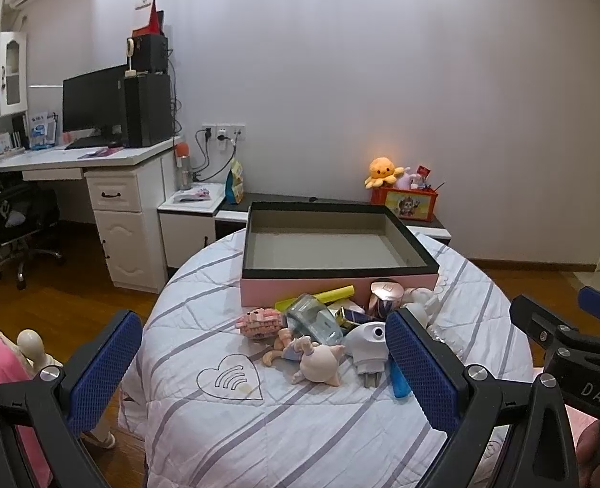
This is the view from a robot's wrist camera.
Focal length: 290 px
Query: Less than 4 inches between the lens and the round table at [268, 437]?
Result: No
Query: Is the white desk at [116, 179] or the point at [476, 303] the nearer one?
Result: point at [476, 303]
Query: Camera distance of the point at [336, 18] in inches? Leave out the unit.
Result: 46.9
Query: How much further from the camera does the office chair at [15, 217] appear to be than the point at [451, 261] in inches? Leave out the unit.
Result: 22.6
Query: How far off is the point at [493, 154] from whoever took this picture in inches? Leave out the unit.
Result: 58.6
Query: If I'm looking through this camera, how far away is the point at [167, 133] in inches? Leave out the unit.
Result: 54.0
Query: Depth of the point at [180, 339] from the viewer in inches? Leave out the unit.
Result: 12.2
